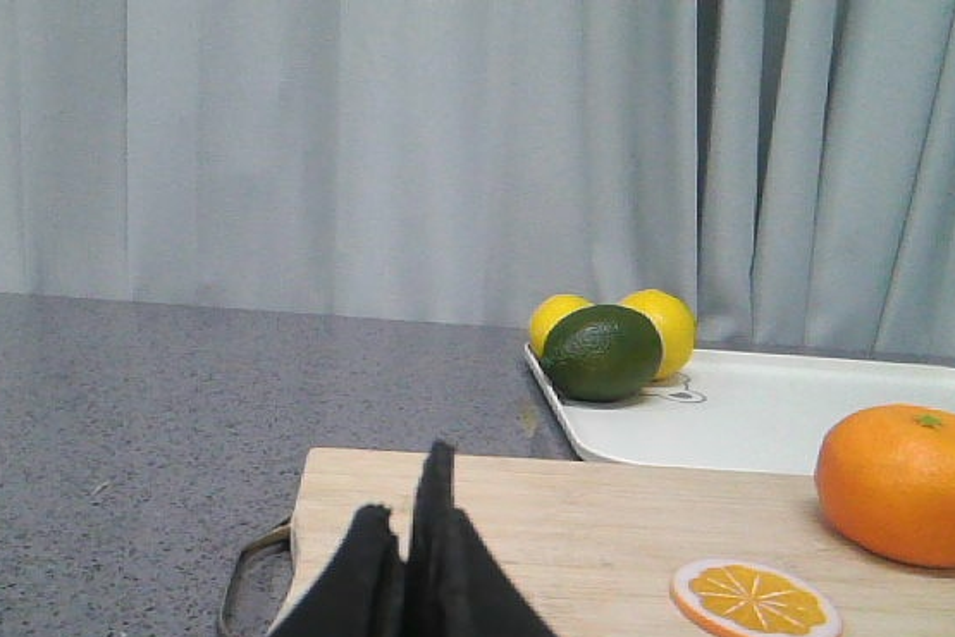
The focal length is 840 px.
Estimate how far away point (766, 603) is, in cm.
30.3
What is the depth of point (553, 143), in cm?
73.8
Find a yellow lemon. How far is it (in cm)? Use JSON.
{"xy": [671, 317], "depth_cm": 60.8}
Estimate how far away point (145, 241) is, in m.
0.750
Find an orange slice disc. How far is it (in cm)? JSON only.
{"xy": [764, 610], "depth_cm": 29.8}
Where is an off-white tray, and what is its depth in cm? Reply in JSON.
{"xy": [737, 412], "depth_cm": 57.5}
